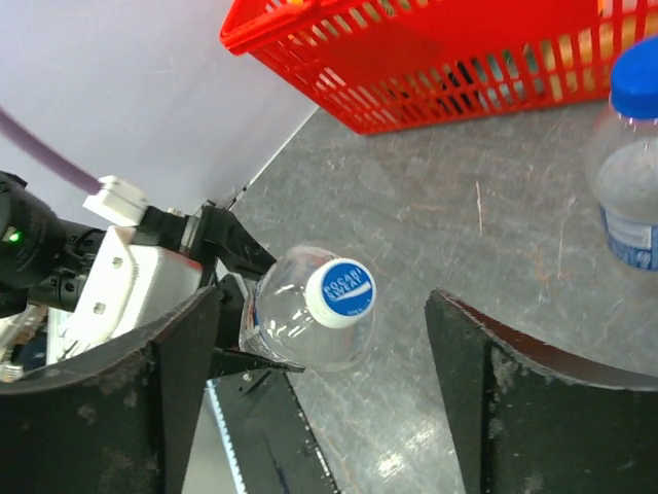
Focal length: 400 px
Q: Trimming the image from the top edge downward, which of the bottle at <306, 314> or the cap at <633, 97> stays visible longer?
A: The bottle.
Q: Someone behind the camera has a finger on the cap at <633, 97>. Should I tell them to slide it right or left to reach the bottle at <306, 314>?
A: Left.
Q: Tapping the bottle at <306, 314> on its right side as the camera sees it: will that move the bottle at <306, 314> away from the cap at <633, 97>?
A: Yes.
